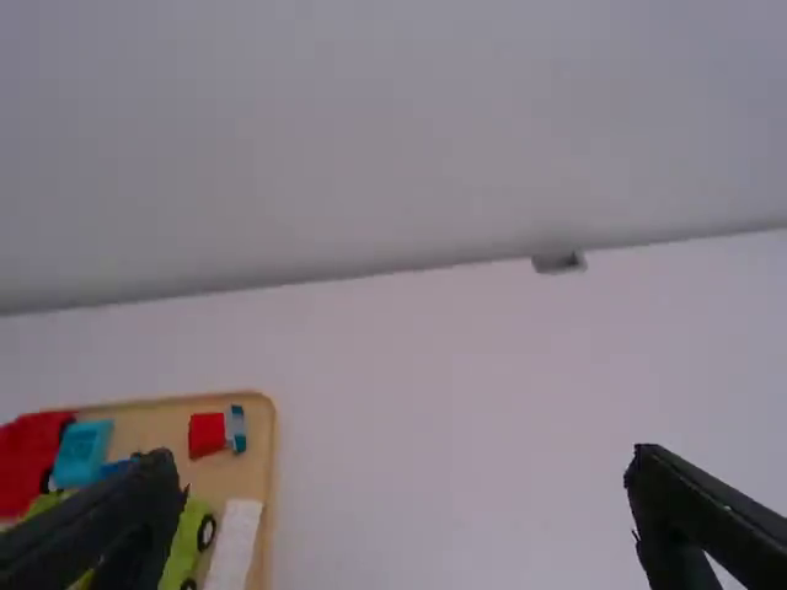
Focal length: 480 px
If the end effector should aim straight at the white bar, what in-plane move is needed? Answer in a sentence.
The alignment correction needed for the white bar in the gripper's own frame is 140mm to the left and 283mm down.
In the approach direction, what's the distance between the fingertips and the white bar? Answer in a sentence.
The white bar lies ahead of the gripper tips, along the gripper axis, by 195mm.
